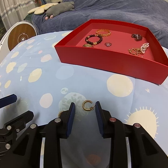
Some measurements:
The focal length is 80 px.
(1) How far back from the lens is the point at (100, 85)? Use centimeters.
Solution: It's 14.7 centimeters away.
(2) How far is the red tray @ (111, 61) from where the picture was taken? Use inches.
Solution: Approximately 5.4 inches.
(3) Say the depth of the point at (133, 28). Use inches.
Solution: 9.0 inches from the camera.
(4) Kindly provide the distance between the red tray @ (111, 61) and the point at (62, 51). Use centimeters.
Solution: 10.2 centimeters
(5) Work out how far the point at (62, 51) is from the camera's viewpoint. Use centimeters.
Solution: It's roughly 16.4 centimeters from the lens.
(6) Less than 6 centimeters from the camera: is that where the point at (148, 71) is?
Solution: No
